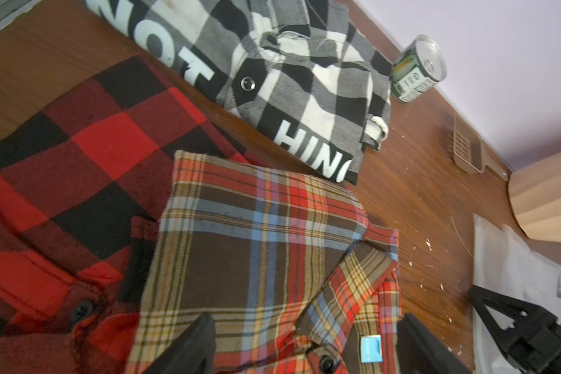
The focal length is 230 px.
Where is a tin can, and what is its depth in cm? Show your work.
Position in the image: (418, 67)
Endpoints: (400, 55), (432, 87)
Span in pixels = √((432 - 400)² + (87 - 55)²) = 45 px
Real span ≈ 6.6 cm
Distance from the camera = focal length · real span / span in pixels = 230 · 6.6 / 45 = 33.7 cm
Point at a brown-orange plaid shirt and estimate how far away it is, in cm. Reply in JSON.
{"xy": [273, 256], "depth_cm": 17.3}
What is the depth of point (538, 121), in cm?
45.0
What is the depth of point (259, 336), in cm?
15.6
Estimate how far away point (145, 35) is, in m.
0.190
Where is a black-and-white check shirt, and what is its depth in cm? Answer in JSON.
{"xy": [255, 36], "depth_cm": 24.0}
